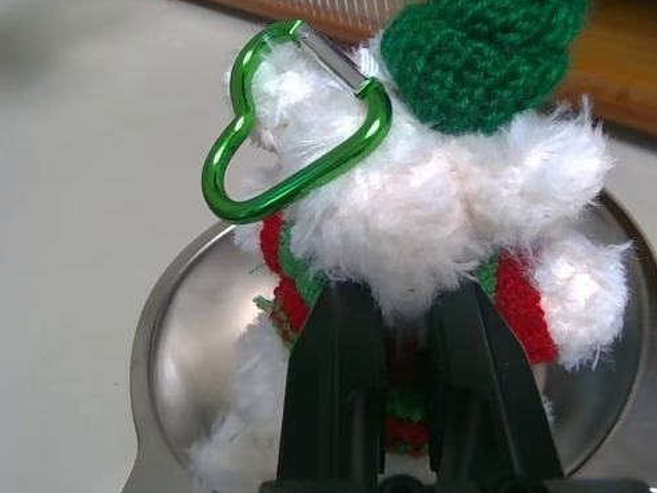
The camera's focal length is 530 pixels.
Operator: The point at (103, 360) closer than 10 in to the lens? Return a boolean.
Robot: True
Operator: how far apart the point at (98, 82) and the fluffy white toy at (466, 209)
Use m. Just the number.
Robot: 0.344
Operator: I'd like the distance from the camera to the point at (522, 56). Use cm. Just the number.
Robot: 7.7
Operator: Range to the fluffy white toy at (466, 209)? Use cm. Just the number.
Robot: 8.5
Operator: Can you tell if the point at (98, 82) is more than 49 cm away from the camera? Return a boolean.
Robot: False
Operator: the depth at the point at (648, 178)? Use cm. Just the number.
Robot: 20.3
